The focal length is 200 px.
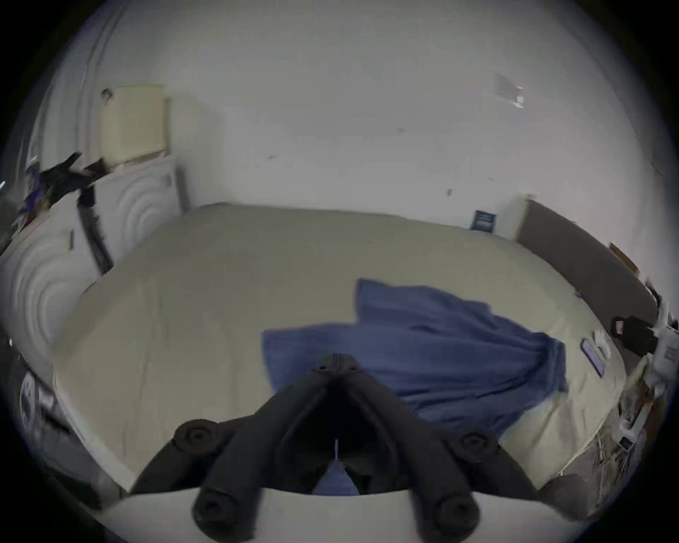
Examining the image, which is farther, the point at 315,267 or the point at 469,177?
the point at 469,177

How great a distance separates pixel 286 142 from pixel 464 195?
3.356 feet

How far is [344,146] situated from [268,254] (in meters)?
0.695

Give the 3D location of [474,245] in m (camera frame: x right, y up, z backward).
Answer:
(0.633, 0.125, -0.802)

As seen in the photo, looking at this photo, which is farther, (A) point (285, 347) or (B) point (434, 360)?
(A) point (285, 347)

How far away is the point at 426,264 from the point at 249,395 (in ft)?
1.916

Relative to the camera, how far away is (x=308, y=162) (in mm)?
923

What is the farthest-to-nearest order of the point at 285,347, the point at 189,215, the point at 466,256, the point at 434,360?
1. the point at 189,215
2. the point at 466,256
3. the point at 285,347
4. the point at 434,360

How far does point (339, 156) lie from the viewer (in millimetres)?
903

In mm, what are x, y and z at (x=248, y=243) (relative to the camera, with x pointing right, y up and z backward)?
(-300, 94, -611)

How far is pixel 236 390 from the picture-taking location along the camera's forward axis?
0.242 metres

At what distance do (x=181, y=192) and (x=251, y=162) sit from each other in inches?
22.54

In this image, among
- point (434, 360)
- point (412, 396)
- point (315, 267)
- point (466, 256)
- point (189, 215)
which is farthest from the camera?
point (189, 215)

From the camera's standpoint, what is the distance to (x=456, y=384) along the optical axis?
9.67 inches

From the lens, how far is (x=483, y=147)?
789 millimetres

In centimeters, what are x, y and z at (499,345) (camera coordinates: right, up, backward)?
(33.9, -15.4, -31.8)

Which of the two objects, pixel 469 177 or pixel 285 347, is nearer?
pixel 285 347

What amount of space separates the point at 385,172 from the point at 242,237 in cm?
75.6

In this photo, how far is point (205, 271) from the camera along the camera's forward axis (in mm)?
462

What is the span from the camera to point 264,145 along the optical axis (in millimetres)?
870

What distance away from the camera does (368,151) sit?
2.898 feet

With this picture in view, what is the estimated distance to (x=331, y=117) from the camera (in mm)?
791

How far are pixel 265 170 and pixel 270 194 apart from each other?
141mm
